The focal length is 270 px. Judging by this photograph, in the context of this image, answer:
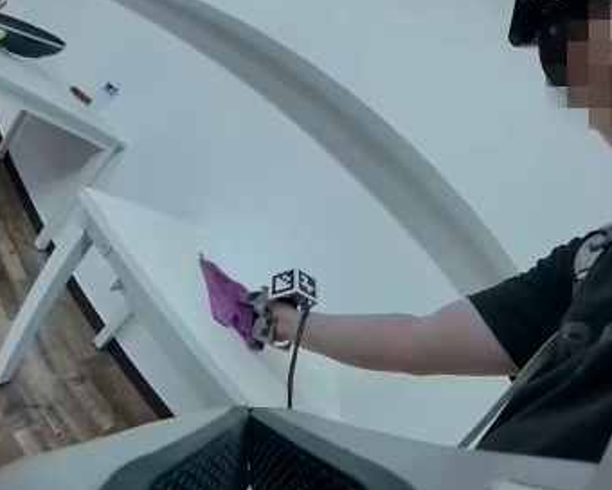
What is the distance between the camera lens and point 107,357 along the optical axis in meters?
0.937

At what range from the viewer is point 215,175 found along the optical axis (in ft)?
3.387

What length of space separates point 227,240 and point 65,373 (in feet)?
2.740

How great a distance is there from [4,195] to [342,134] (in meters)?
1.816

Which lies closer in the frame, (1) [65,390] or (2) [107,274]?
(1) [65,390]

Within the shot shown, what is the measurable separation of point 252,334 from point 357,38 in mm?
1060

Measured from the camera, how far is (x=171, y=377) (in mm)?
970

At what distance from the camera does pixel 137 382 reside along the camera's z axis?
3.139ft

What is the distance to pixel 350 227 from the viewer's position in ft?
3.282

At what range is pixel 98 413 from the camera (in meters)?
0.703

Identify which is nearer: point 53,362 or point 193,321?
point 193,321

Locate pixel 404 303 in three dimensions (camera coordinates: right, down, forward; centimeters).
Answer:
(35.5, 20.2, 96.6)

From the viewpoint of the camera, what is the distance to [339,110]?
1.035 m

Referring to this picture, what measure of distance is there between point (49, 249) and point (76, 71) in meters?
1.084

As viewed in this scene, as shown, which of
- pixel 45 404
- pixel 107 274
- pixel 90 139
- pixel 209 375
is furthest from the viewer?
pixel 107 274

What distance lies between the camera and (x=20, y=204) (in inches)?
41.09

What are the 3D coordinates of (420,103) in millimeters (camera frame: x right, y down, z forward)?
(395, -472, 878)

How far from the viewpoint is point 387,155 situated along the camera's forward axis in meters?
1.022

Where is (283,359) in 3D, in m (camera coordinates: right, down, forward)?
(-0.050, 0.294, 0.664)

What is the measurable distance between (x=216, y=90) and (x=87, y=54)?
3.251 feet

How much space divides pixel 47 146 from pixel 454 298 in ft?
6.892

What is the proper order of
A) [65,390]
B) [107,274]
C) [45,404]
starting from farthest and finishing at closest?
[107,274] > [65,390] > [45,404]

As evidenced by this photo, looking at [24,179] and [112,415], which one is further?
[24,179]
